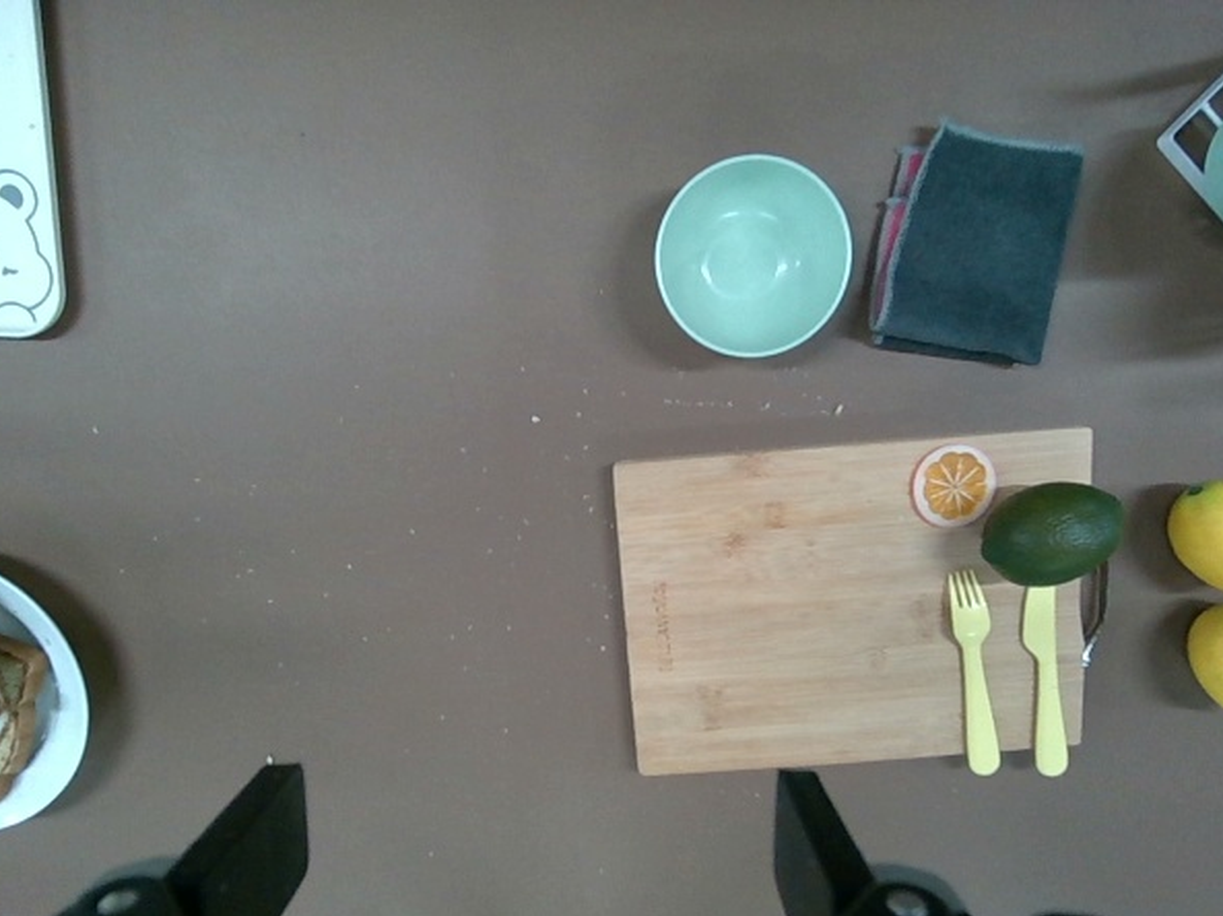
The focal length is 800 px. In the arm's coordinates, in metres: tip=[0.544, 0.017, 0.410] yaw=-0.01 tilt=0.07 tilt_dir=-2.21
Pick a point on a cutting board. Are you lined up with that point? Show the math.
Cutting board: pixel (786, 603)
Going straight down, the gripper lands at: (603, 483)
Offset right in the image ≈ 0.129 m
Offset up in the image ≈ -0.085 m
Image right, in the arm's axes = (cos(yaw), sin(yaw)) = (cos(-0.01), sin(-0.01)) = (1.000, -0.010)
Image up, in the arm's axes = (-sin(yaw), cos(yaw)) = (0.010, 1.000)
Move = offset right · image right + offset up · image up = 0.129 · (1.000, -0.010) + (-0.085) · (0.010, 1.000) = (0.128, -0.086) m
Target = tip + move = (0.544, 0.017) + (0.128, -0.086) = (0.672, -0.069) m
Distance to move = √(0.128² + (-0.086)²) = 0.154 m
Lined up (within 0.02 m)? 0.154 ≥ 0.02, so no
